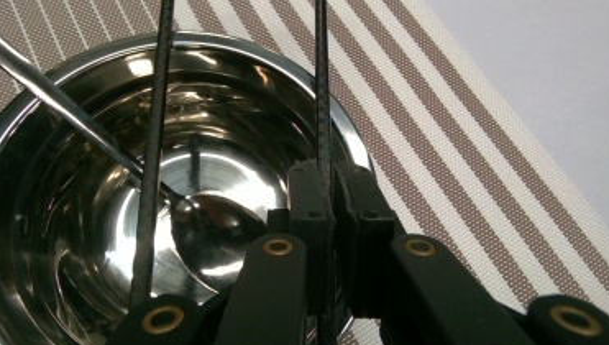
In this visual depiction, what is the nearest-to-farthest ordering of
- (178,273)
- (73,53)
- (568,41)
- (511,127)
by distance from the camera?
(178,273), (73,53), (511,127), (568,41)

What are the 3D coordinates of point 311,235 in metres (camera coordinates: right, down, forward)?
(0.001, 0.014, 0.078)

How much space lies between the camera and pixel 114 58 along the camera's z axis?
133 millimetres

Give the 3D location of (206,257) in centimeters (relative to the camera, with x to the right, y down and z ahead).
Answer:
(-3.8, 3.3, 13.7)

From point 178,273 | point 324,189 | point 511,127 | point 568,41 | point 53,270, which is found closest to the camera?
point 324,189

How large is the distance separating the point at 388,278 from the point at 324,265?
0.014 metres

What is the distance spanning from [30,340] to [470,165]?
0.669 feet

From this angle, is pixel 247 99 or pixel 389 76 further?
pixel 389 76

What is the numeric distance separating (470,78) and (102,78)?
0.199 meters

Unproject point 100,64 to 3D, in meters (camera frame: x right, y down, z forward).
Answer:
(-0.077, -0.041, 0.132)

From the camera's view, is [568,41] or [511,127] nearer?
[511,127]

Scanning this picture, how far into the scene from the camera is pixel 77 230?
14.4 centimetres

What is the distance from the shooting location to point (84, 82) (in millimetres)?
131

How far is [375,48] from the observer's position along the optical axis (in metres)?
0.216

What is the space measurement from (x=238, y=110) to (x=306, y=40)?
0.259 ft

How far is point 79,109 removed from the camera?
0.129 meters

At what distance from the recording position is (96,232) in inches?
5.94

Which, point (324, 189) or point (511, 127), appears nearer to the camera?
point (324, 189)

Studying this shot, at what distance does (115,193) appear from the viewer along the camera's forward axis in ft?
0.517

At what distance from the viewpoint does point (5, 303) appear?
0.345 ft

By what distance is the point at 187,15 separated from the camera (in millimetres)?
207

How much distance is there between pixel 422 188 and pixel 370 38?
9.7 cm

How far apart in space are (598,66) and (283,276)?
0.277m
